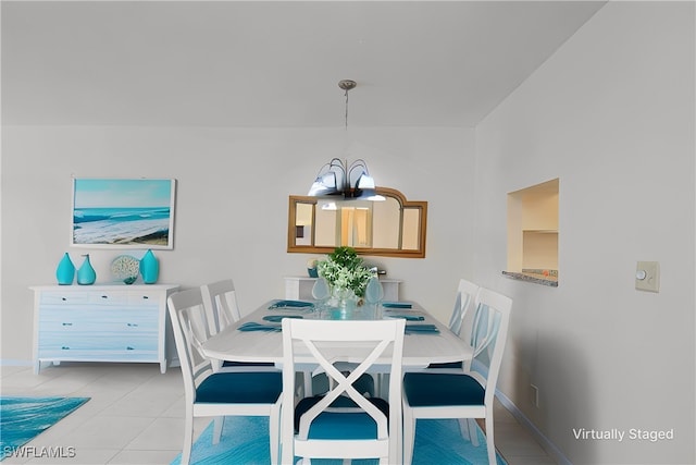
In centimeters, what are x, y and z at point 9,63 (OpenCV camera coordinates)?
(-218, -108, 298)

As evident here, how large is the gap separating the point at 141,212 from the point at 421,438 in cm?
332

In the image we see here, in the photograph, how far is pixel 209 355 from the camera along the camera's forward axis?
196 cm

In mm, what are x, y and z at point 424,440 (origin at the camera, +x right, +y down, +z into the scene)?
(464, 1257, 2812)

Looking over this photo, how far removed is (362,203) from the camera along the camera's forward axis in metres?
4.42

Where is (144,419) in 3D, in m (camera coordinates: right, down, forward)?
(-1.39, 1.28, 3.17)

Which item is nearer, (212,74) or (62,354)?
(212,74)

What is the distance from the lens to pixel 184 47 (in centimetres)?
268

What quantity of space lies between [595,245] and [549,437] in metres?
1.20

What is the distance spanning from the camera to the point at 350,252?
109 inches

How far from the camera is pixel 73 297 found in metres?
4.18

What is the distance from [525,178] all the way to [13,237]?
4.74 m

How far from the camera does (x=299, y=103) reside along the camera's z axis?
3.75 metres

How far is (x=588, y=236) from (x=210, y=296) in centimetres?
215

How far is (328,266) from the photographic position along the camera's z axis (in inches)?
107

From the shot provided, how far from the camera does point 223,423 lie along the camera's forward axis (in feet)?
9.55

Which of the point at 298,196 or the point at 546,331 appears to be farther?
the point at 298,196

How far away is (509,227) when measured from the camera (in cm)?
345

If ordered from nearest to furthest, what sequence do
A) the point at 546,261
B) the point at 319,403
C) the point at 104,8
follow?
1. the point at 319,403
2. the point at 104,8
3. the point at 546,261

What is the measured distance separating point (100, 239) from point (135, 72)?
209 centimetres

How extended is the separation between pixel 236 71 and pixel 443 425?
2696 mm

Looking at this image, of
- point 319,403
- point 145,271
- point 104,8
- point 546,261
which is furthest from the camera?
point 145,271
